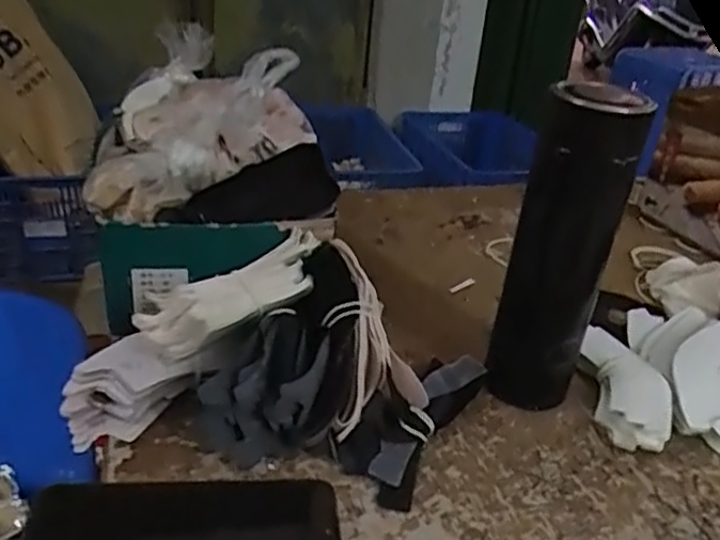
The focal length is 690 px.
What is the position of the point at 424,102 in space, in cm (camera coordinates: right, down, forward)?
(26.5, -68.5, 282.3)

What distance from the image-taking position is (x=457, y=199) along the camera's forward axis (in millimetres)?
856

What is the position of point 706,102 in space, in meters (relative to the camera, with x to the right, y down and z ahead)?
(0.408, -0.197, 0.811)

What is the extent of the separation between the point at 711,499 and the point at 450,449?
0.558 ft

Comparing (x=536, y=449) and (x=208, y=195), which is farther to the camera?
(x=208, y=195)

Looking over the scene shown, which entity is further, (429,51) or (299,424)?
(429,51)

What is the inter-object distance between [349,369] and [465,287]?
24.9cm

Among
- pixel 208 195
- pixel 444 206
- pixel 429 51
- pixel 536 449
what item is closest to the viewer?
pixel 536 449

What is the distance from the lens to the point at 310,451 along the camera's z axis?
44.4cm

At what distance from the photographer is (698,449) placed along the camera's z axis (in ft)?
1.585

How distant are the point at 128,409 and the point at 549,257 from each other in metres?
0.292

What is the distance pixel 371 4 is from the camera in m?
2.769

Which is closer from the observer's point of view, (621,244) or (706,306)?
(706,306)

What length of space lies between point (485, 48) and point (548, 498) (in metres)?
2.628

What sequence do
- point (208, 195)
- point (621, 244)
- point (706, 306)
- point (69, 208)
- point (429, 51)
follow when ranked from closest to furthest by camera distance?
point (208, 195) → point (706, 306) → point (621, 244) → point (69, 208) → point (429, 51)

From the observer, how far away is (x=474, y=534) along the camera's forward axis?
40.2cm

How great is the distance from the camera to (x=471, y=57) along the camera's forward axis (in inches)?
110.11

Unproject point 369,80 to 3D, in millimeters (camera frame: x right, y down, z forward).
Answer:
(38, -785, 2852)

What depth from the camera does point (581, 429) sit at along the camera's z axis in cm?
49.4

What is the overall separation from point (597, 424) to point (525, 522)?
0.118 m

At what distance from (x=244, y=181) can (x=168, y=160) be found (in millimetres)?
60

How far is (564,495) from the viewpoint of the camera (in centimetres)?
43.5

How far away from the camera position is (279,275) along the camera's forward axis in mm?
485
